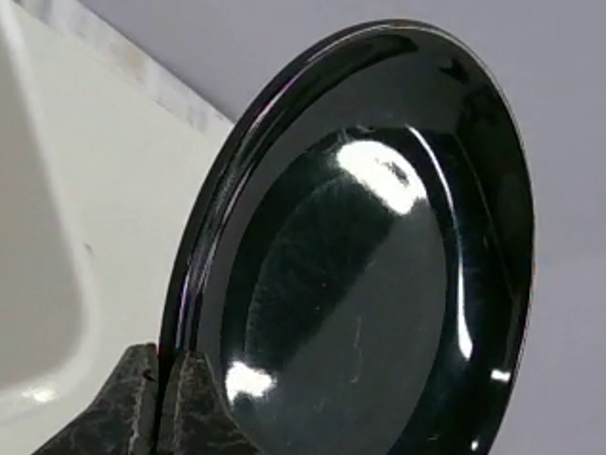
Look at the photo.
- Please report the distance between the lens and the surface at <121, 234>.
- 588 millimeters
- Camera-to-surface at <86, 427> range?
- 97 millimeters
- From this vantage point, how far off is the surface at <224, 306>?
- 174 millimeters
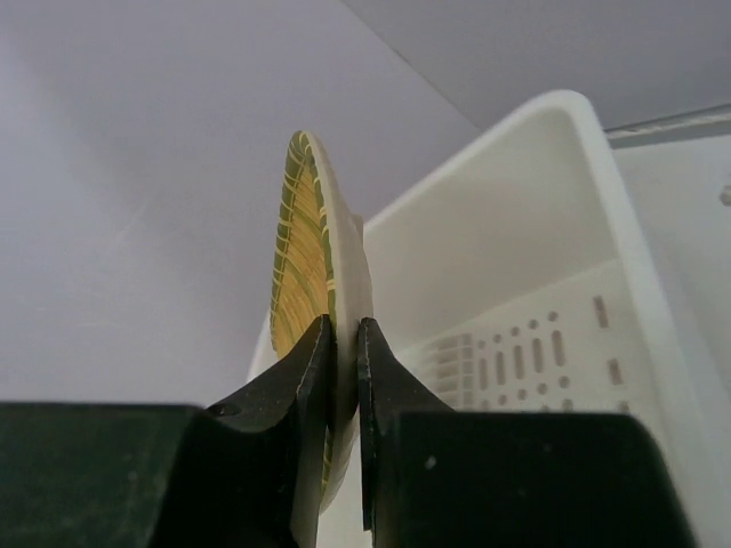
- Please report the distance between the lens and the surface at <80, 284>.
- 404 millimeters
- Camera-to-surface at <501, 266> range?
- 368 millimeters
- From this vantage point, how far off is the surface at <504, 276>?
- 376 millimeters
